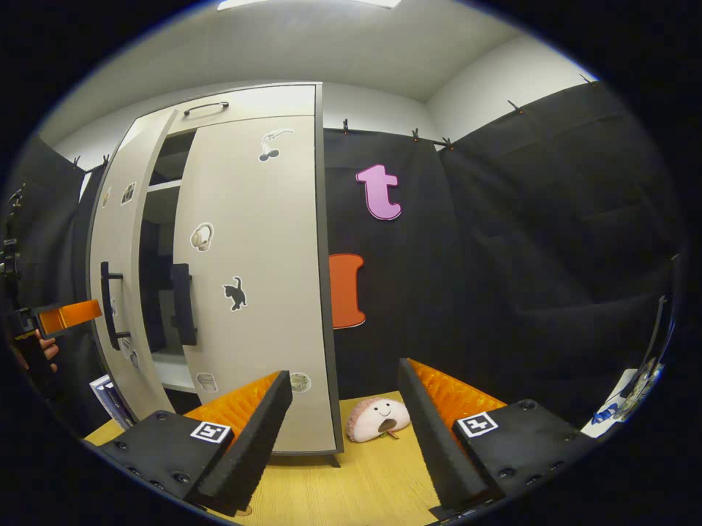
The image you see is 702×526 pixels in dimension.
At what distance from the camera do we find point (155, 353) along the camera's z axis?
44.7 centimetres

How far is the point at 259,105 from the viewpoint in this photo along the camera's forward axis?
36.8 centimetres

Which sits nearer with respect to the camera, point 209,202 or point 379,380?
point 209,202

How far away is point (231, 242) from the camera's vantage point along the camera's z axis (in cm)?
32.0

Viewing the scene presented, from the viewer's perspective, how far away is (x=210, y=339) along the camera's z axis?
298 millimetres

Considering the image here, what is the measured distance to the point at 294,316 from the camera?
33.8 centimetres

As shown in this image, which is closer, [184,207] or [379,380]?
[184,207]

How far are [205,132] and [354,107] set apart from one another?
1457 millimetres

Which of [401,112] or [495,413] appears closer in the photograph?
[495,413]

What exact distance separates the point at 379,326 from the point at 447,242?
1.641 feet

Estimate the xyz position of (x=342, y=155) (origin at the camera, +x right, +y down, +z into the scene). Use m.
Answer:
(-0.031, -0.532, 0.926)

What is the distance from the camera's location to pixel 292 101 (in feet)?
1.261

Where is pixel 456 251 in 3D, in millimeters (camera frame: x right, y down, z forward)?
(465, -58, 954)

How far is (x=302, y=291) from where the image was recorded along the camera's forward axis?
0.345 metres

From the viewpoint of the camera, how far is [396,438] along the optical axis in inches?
24.30

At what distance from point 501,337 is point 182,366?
1061 mm

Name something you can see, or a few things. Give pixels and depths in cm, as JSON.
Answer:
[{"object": "pink plush toy", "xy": [381, 420], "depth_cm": 64.6}, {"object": "pale grey sticker-covered cabinet", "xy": [256, 292], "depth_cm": 32.4}]

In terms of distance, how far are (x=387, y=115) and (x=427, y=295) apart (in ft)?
4.959
